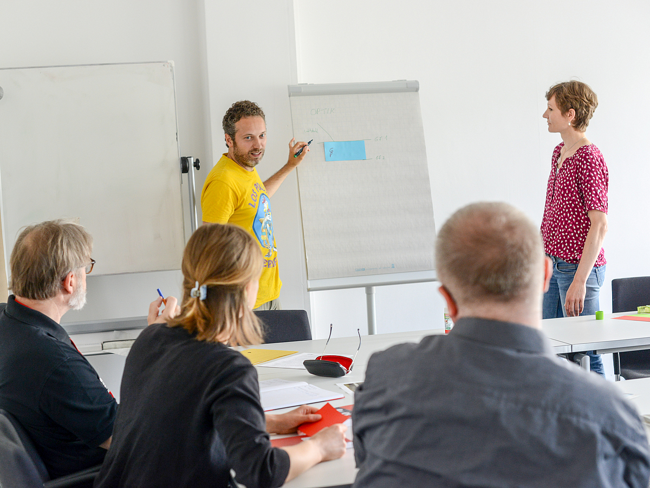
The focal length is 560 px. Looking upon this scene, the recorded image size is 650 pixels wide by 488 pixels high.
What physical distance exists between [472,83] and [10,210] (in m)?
3.00

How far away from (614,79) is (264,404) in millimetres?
3682

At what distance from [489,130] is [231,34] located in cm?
182

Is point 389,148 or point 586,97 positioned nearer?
point 586,97

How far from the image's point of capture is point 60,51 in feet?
10.9

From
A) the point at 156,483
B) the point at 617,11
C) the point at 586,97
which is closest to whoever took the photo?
the point at 156,483

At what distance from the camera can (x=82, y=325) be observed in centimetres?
315

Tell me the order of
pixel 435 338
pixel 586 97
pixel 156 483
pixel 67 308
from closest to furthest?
pixel 435 338 → pixel 156 483 → pixel 67 308 → pixel 586 97

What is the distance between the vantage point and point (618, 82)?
397 centimetres

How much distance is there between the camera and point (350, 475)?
1130mm

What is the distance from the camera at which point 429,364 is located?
808 mm

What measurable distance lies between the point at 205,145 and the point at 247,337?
2440 millimetres

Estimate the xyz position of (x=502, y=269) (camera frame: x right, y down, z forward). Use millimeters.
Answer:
(258, 38, 804)

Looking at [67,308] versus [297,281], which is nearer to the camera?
[67,308]

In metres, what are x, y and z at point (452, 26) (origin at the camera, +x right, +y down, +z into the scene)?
(0.86, -1.48, 3.76)

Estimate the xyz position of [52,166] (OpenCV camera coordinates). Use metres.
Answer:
(-1.53, -0.44, 3.12)

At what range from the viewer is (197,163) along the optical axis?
3221 millimetres

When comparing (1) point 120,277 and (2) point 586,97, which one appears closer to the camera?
(2) point 586,97

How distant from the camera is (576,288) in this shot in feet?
8.78

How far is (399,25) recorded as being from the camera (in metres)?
3.70

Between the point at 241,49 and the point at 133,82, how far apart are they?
0.66 meters

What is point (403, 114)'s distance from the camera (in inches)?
134

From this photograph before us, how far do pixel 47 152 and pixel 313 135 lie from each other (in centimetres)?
150
